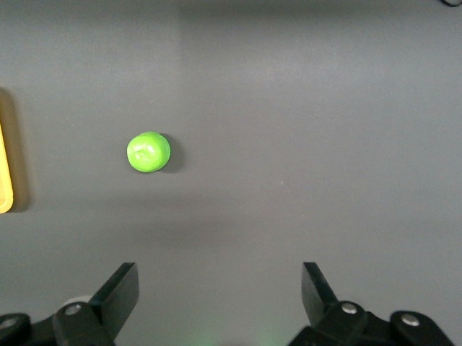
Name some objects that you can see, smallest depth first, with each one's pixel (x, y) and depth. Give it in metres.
green apple: [149, 151], 0.503 m
yellow plastic tray: [6, 187], 0.573 m

